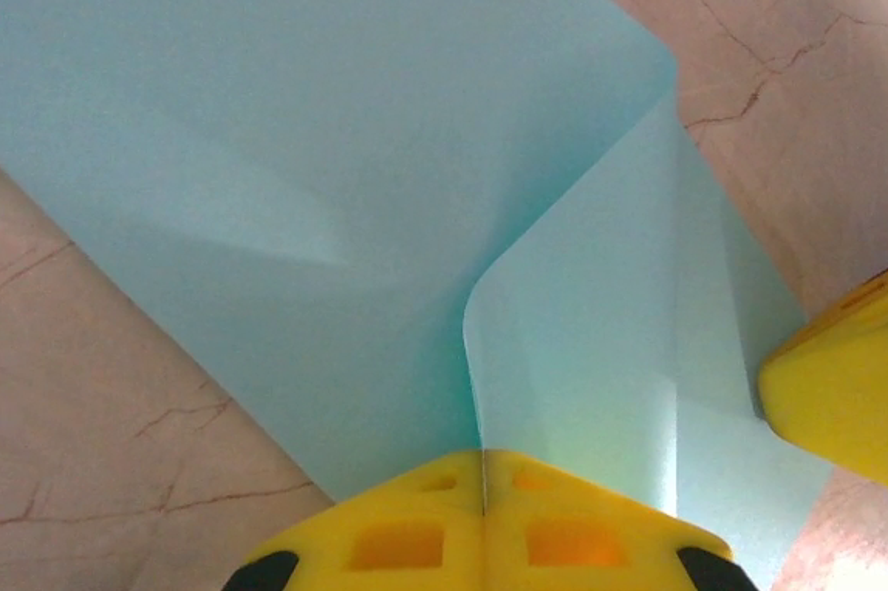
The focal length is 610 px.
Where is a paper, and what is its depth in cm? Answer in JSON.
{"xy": [293, 102], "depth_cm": 9.2}
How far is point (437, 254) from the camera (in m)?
0.10
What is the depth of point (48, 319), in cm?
7.5
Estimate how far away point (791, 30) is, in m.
0.15
